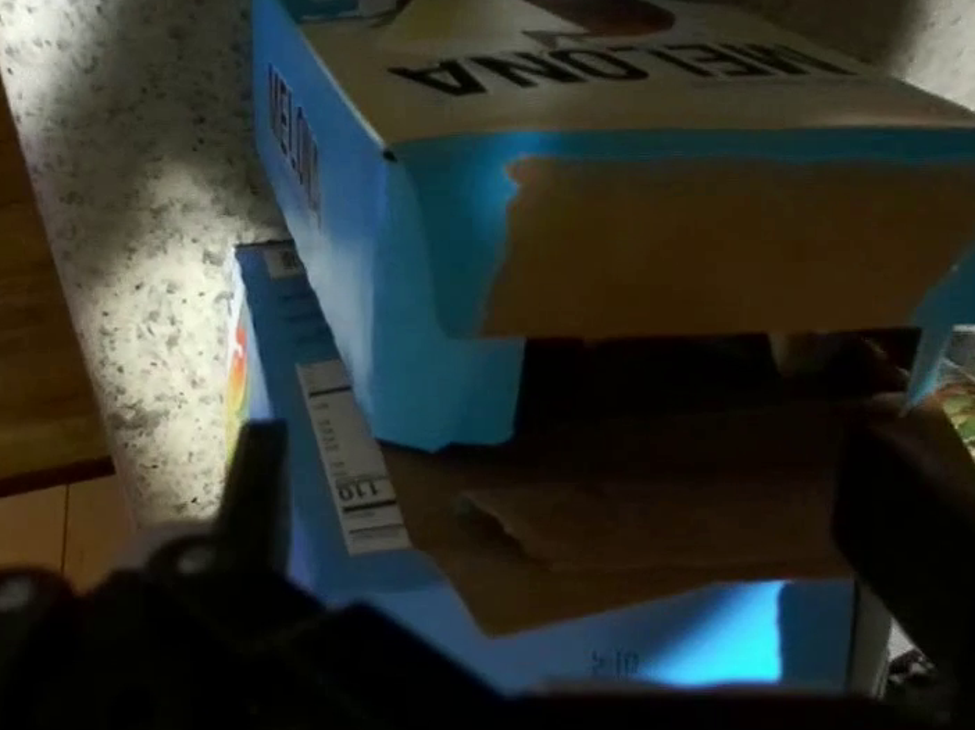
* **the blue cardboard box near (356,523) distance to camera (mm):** 248
